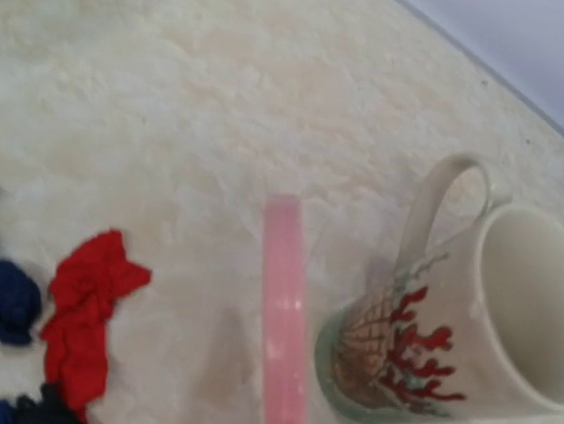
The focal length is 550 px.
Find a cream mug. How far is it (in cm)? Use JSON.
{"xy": [473, 305], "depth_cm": 19.9}
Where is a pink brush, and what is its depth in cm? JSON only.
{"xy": [285, 349], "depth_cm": 12.2}
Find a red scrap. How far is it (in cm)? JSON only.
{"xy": [86, 305], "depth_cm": 26.3}
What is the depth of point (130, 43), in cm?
34.1
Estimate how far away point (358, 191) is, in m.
0.380
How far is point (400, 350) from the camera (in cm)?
23.9
